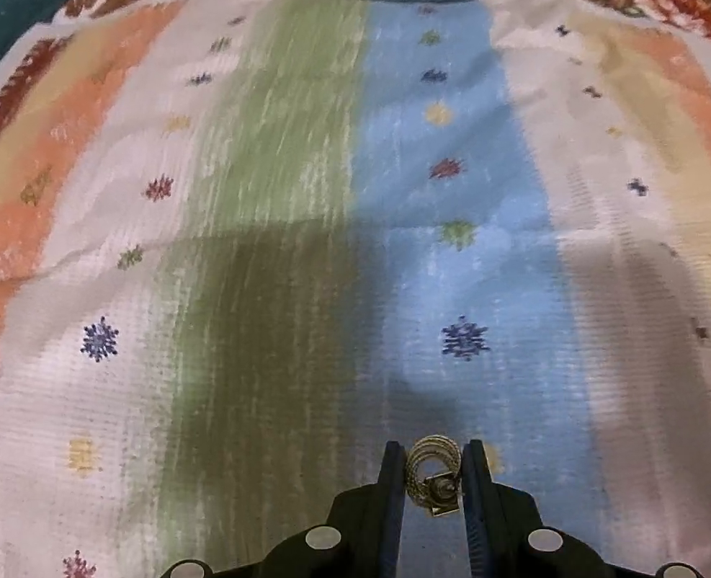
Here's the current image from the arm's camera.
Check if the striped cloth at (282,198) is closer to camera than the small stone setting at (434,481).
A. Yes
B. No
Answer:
B
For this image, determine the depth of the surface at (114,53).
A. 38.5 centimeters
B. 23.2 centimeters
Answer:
A
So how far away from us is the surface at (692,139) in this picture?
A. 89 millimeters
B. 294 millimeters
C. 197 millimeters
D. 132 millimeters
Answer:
B
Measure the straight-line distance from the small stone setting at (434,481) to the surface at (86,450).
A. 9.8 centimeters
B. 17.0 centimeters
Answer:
B
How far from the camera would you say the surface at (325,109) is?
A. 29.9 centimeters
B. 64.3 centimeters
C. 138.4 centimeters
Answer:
A
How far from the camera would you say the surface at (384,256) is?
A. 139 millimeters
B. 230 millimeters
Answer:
B
